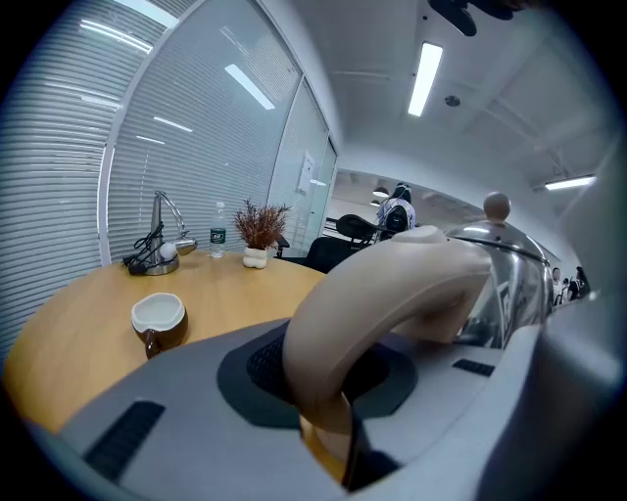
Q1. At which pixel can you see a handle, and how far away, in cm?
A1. (383, 303), 6 centimeters

